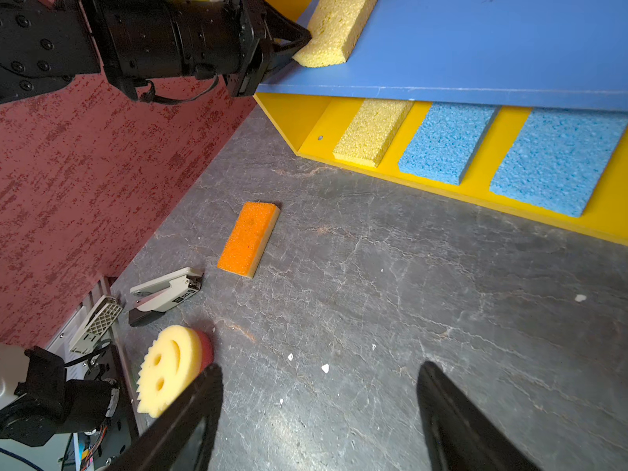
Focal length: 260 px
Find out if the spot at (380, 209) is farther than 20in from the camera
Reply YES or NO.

NO.

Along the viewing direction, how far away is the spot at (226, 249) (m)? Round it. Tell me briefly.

The spot at (226, 249) lies at roughly 0.43m from the camera.

